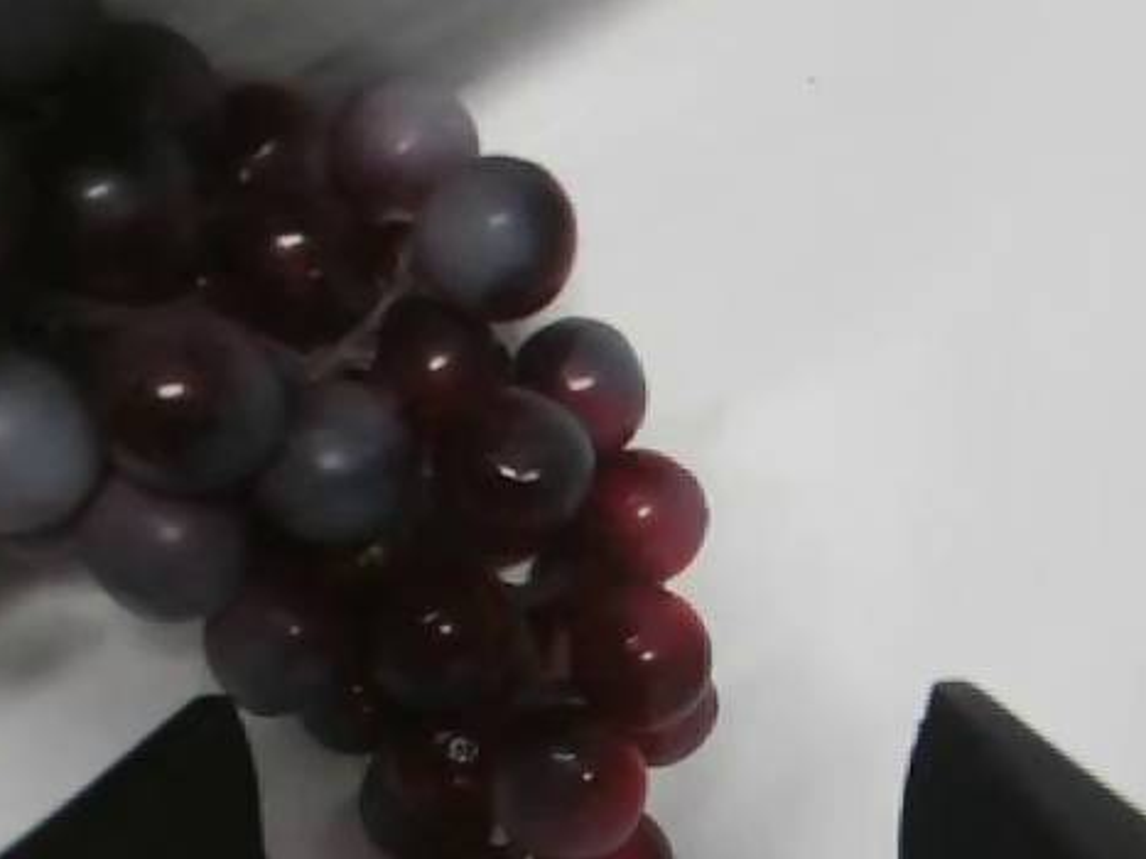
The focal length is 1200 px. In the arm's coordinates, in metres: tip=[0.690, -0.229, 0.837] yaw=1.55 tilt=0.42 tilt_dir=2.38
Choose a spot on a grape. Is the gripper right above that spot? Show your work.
Grape: pixel (430, 612)
Where the gripper would land: (580, 782)
Error right in the image ≈ -0.014 m
Error up in the image ≈ 0.018 m
Image right, in the arm's axes = (cos(yaw), sin(yaw)) = (cos(1.55), sin(1.55)) = (0.021, 1.000)
Image up, in the arm's axes = (-sin(yaw), cos(yaw)) = (-1.000, 0.021)
Move = error right × image right + error up × image up = -0.014 × (0.021, 1.000) + 0.018 × (-1.000, 0.021) = (-0.018, -0.014) m
New position = tip + move = (0.690, -0.229) + (-0.018, -0.014) = (0.672, -0.243) m
Length of the move = √((-0.018)² + (-0.014)²) = 0.023 m
Lined up (within 0.02 m)? 0.023 ≥ 0.02, so no
